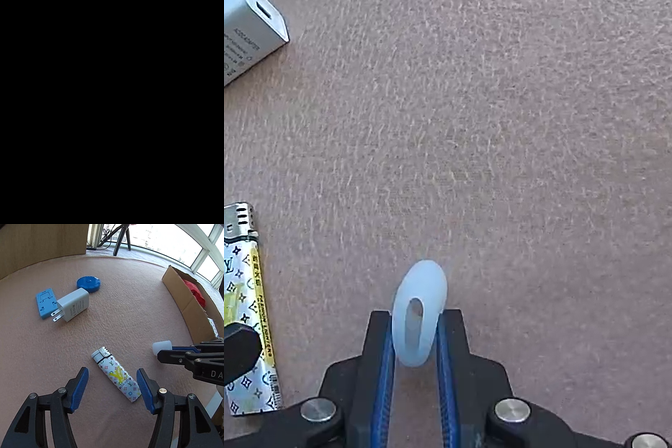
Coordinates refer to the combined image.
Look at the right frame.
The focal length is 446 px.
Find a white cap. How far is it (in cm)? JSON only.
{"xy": [417, 312], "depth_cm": 11.7}
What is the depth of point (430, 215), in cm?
14.8
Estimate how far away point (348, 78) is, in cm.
17.4
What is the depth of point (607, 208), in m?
0.128
